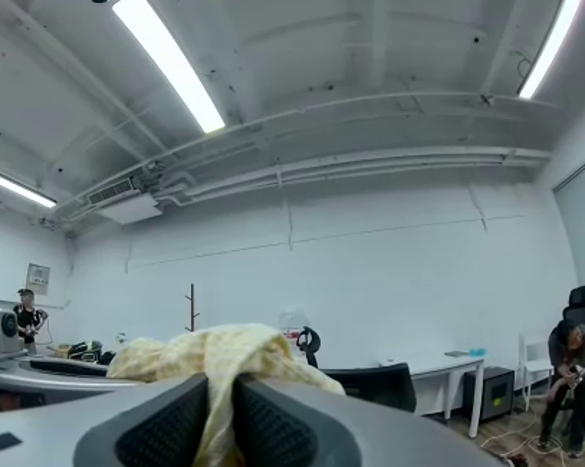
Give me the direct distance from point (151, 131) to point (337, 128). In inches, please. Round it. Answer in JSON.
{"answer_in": 90}

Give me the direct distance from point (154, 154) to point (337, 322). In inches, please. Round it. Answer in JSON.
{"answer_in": 119}

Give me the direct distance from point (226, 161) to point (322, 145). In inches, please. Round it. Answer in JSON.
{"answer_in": 51}

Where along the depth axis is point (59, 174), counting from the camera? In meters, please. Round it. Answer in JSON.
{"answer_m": 2.00}

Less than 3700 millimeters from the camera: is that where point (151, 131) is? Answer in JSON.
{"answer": true}

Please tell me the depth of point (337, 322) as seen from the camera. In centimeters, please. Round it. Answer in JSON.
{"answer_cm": 219}

